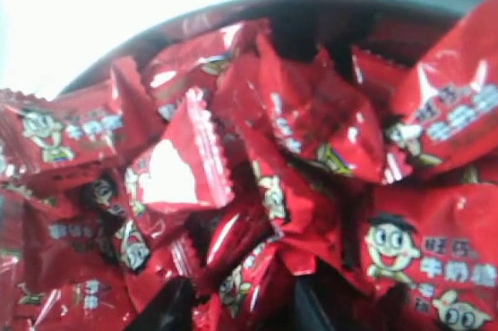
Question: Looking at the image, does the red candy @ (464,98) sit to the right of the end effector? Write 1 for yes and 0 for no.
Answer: 1

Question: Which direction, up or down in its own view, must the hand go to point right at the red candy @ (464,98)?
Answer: up

